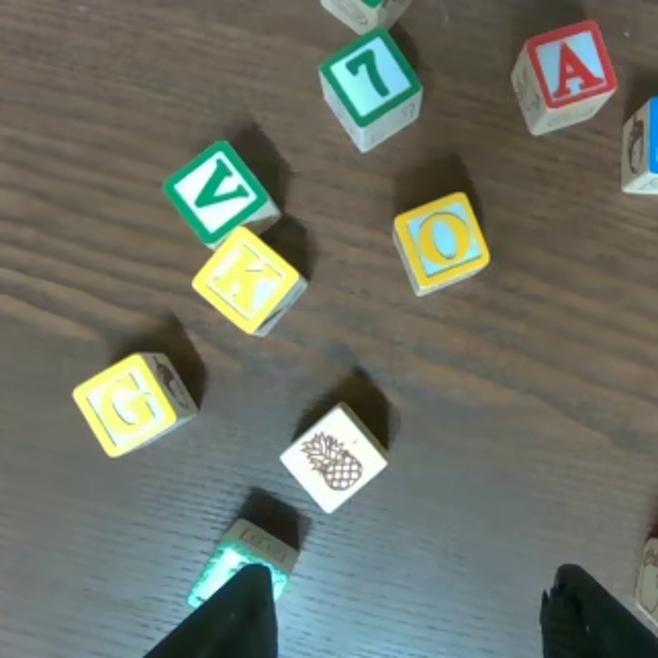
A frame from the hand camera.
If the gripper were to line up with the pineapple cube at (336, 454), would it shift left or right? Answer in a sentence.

Measured against the claw, the pineapple cube at (336, 454) lies left.

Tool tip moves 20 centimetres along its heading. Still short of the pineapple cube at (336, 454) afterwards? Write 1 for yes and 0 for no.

0

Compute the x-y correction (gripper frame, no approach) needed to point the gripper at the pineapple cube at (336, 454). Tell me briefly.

The gripper should go 2.6 centimetres left and 6.8 centimetres down.

